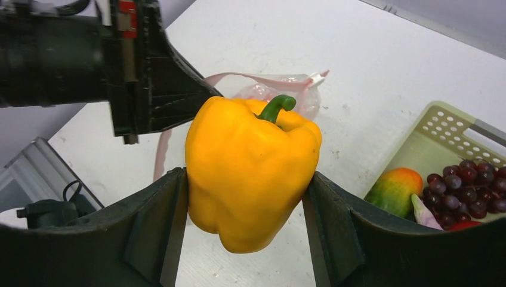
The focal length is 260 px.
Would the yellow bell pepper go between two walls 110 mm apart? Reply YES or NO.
YES
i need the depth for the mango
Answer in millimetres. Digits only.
381
